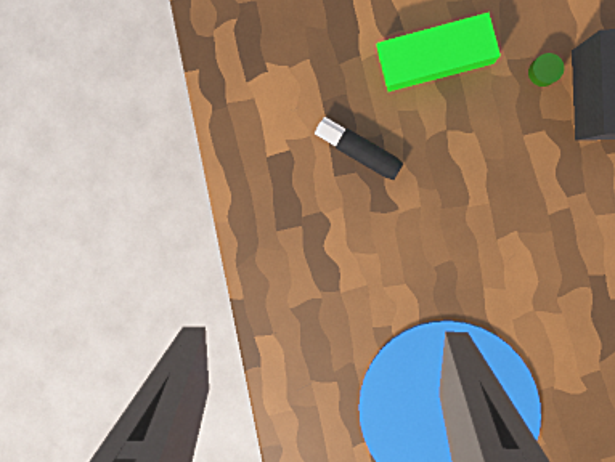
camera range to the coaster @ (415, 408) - 0.393 m.
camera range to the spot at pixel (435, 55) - 0.354 m.
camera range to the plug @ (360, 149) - 0.374 m.
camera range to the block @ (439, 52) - 0.353 m.
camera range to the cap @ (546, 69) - 0.356 m.
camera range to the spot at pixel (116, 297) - 1.174 m.
